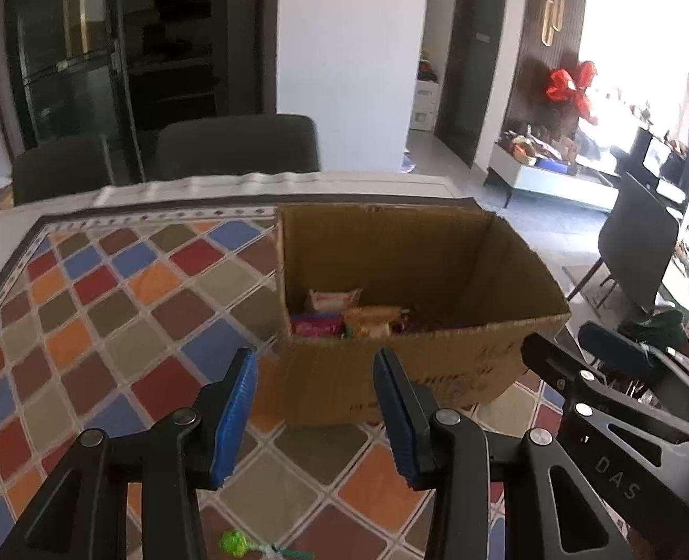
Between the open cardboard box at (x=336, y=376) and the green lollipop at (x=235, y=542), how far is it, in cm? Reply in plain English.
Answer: Somewhere around 16.3cm.
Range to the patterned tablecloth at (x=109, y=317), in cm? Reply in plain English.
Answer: About 33.9cm from the camera.
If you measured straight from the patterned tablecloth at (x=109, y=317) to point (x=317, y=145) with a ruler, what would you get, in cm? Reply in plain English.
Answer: 54.5cm
